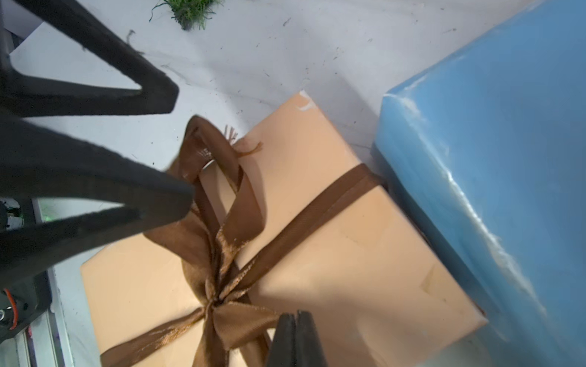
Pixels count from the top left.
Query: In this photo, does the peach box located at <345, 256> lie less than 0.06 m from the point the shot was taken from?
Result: No.
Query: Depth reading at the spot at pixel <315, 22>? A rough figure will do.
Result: About 0.22 m.
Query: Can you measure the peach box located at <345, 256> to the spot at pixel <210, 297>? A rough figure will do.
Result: About 0.06 m.
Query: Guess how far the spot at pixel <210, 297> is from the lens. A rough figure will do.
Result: About 0.11 m.
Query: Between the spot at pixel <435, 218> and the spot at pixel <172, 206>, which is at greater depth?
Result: The spot at pixel <435, 218>.
